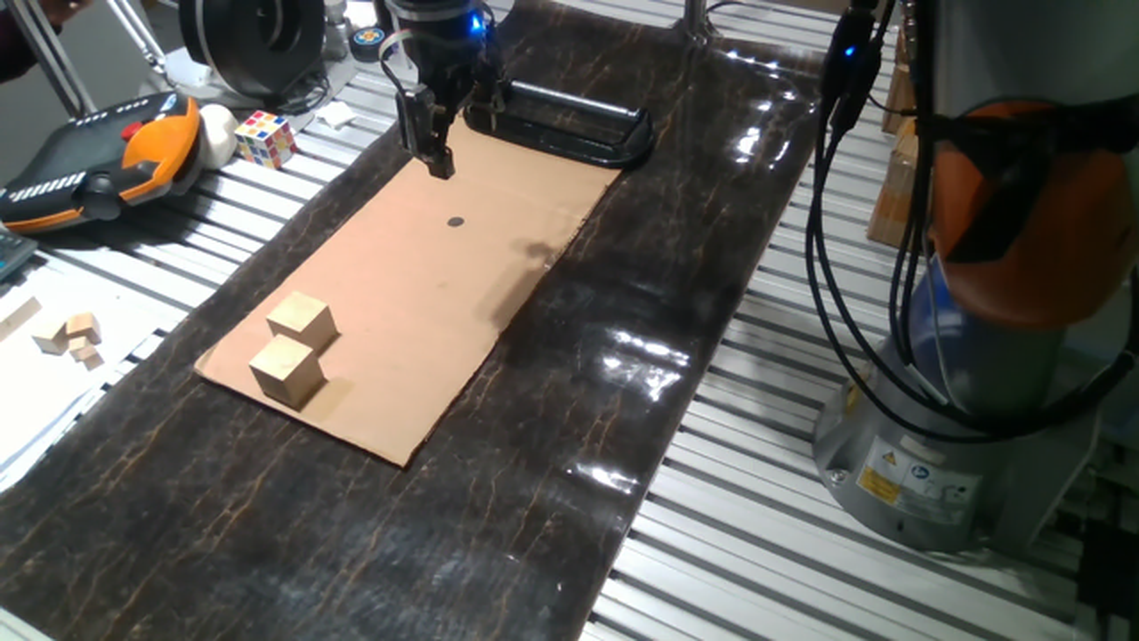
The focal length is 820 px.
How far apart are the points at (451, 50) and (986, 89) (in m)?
0.44
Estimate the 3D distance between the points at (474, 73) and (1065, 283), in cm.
52.8
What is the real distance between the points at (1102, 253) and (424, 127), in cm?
53.4
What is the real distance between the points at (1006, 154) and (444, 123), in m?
0.48
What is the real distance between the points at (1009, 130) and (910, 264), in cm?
11.8
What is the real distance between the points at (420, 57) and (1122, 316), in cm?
56.9
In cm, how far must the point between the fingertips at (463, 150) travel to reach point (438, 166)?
5.5
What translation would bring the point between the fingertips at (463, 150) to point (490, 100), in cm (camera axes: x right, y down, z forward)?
2.8, -5.0, -0.5
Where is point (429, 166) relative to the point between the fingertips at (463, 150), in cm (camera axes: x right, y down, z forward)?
-2.7, 2.5, -4.5
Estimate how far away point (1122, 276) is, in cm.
47.9
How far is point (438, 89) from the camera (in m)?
0.75
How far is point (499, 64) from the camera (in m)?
0.83
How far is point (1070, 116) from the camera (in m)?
0.45
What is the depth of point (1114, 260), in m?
0.47
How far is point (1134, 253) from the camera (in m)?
0.48
